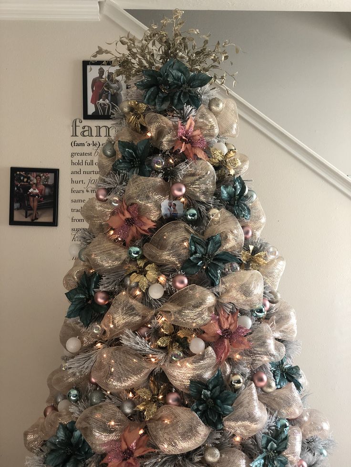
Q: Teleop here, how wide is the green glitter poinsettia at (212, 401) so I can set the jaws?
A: about 0.18 m
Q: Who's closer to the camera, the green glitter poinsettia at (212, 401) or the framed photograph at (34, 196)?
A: the green glitter poinsettia
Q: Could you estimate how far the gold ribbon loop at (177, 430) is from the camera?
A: about 2.12 m
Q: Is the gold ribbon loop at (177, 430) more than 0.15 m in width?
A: yes
